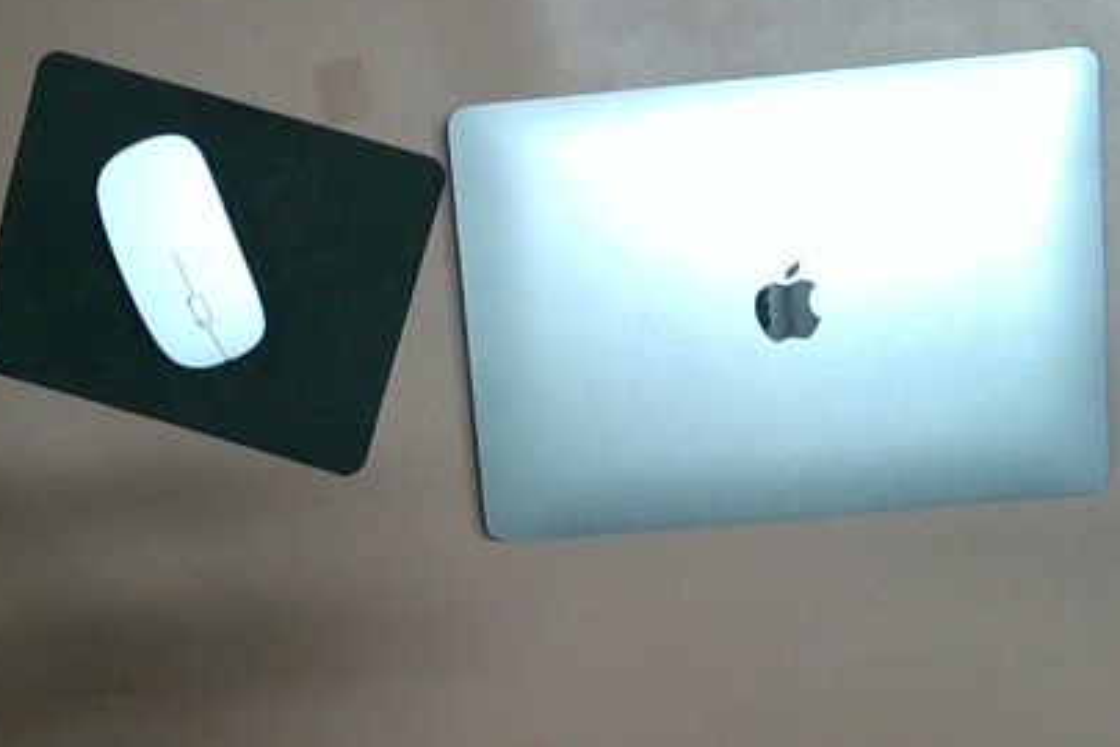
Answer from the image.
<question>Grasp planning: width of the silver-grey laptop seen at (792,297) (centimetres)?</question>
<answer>~20.8 centimetres.</answer>
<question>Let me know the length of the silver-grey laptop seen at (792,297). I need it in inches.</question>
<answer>~11.9 inches.</answer>
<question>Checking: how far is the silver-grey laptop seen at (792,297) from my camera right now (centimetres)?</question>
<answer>~51.1 centimetres.</answer>
